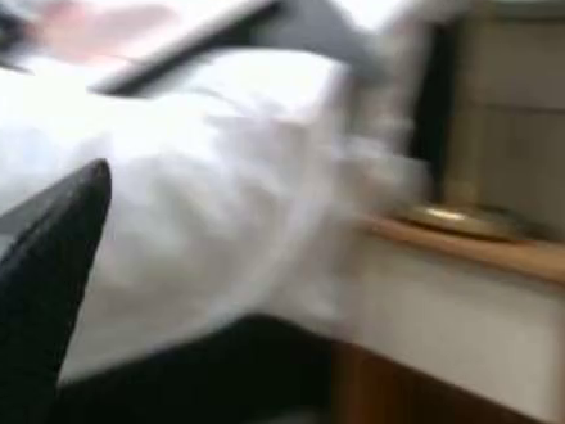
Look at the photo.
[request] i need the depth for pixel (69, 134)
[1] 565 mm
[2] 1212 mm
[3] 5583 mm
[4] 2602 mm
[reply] [1] 565 mm
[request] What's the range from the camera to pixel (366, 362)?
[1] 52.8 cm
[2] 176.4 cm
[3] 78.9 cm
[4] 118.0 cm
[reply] [3] 78.9 cm
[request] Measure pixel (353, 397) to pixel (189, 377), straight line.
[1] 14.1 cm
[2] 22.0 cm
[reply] [2] 22.0 cm
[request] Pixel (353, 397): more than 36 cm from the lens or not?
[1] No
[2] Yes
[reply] [2] Yes
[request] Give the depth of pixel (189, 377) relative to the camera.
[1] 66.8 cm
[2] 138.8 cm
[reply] [1] 66.8 cm
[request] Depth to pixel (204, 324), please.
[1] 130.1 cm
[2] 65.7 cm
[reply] [2] 65.7 cm
